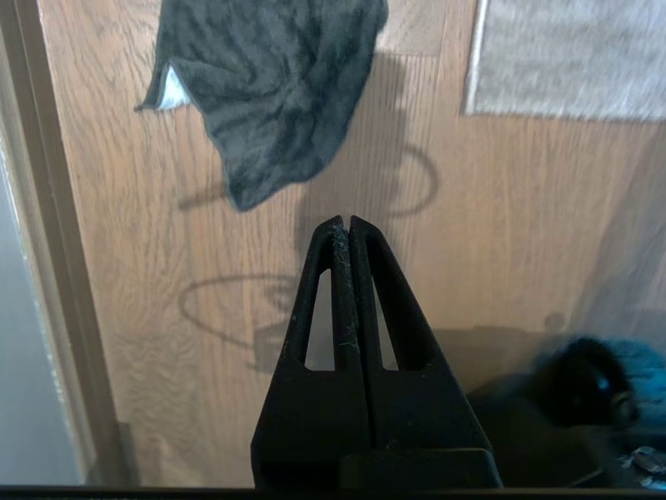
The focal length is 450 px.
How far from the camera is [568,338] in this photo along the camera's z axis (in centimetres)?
56.8

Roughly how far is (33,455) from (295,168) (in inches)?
15.93

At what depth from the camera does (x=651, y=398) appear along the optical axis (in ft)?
1.483

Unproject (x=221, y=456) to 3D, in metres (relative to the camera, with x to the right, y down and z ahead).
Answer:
(-0.158, 0.293, 0.627)

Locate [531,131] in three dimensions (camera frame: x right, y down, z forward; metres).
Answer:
(0.199, -0.119, 0.467)

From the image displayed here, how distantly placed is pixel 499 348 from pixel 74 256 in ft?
1.677

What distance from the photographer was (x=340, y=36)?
1.351 ft

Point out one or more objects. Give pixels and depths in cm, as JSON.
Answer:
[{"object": "cloth", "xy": [272, 89], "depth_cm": 43.0}]

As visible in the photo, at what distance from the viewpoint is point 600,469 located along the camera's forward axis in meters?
0.353

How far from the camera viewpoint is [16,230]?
0.402m

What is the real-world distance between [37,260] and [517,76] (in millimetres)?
495

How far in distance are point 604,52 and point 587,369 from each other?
0.320 metres

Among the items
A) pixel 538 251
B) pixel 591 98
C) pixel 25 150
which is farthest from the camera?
pixel 538 251

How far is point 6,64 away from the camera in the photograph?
361mm

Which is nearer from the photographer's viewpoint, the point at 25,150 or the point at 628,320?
the point at 25,150

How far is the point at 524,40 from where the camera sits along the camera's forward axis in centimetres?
42.7

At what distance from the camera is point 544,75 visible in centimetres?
43.9

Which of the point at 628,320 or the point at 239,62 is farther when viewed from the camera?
the point at 628,320
